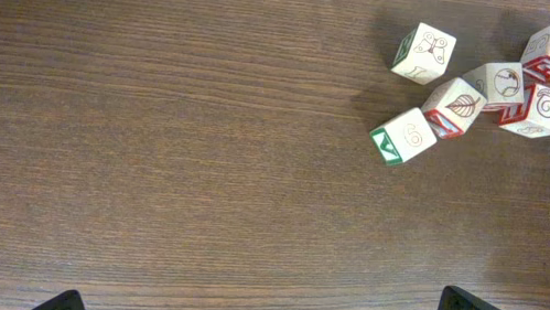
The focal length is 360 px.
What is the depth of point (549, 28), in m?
0.277
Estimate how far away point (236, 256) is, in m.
0.274
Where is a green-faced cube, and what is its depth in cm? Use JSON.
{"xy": [403, 137], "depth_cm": 25.7}
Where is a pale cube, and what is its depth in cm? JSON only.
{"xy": [534, 119], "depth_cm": 26.4}
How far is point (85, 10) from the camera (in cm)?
27.2
